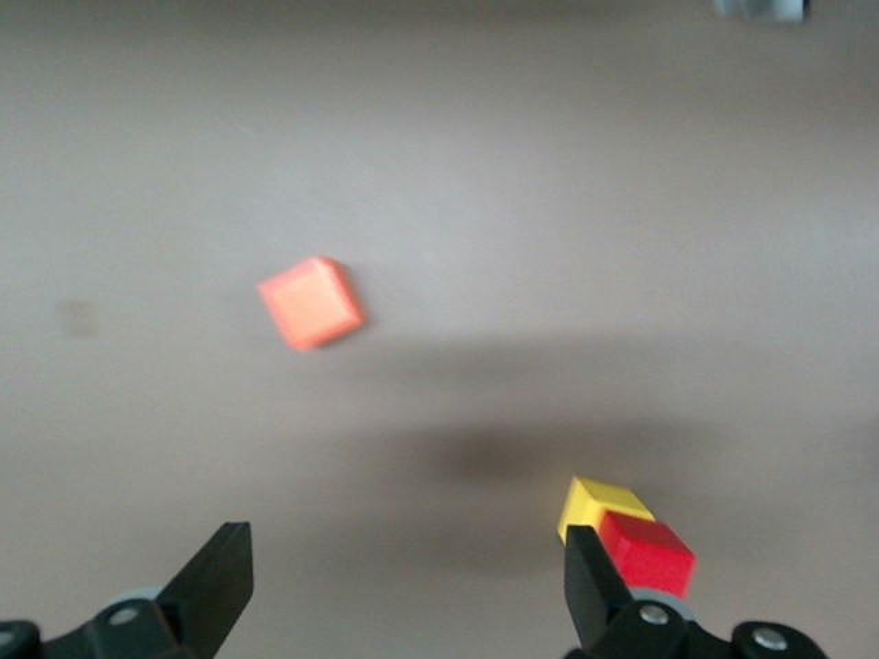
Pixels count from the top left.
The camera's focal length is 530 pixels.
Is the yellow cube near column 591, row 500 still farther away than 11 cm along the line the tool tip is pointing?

yes

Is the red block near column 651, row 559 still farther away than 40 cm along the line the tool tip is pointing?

no

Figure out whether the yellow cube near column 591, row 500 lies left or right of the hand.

right

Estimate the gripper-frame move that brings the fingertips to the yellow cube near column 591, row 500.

Go 12.1 cm to the right, 8.3 cm down and 23.0 cm forward.

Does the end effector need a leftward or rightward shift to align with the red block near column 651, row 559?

Right, judging by the image.

